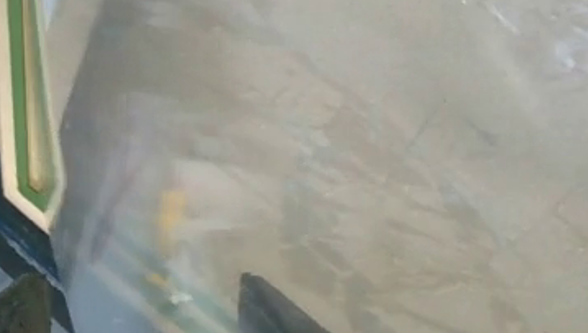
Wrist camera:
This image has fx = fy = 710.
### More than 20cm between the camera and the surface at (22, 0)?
Yes

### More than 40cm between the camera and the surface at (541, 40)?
No

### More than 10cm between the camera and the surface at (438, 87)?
Yes

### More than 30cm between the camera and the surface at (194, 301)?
Yes

